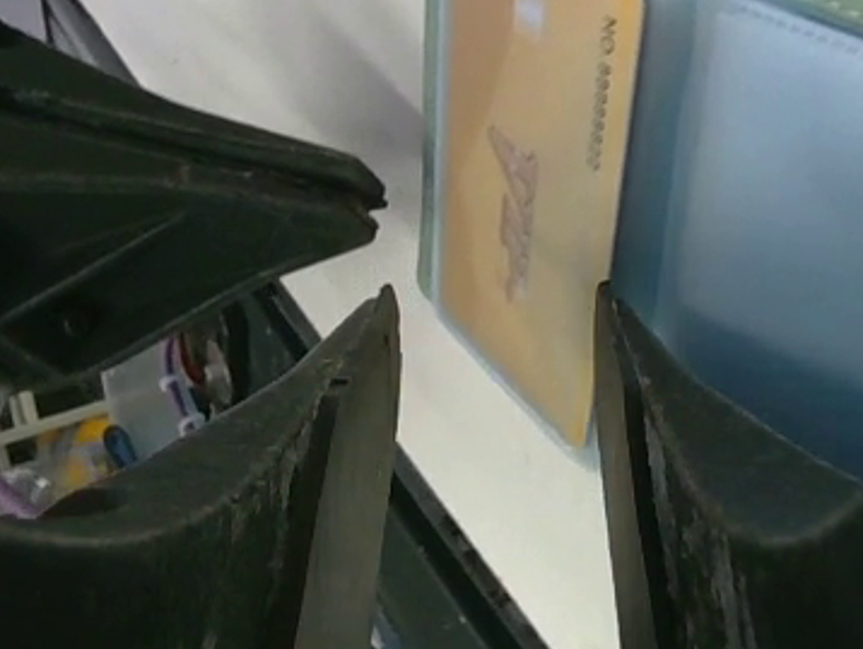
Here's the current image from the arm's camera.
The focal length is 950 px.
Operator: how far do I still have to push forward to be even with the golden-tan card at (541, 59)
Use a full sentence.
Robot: The forward distance from the fingertips along the gripper's axis to the golden-tan card at (541, 59) is 3.3 cm.
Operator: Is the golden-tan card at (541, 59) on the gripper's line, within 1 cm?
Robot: no
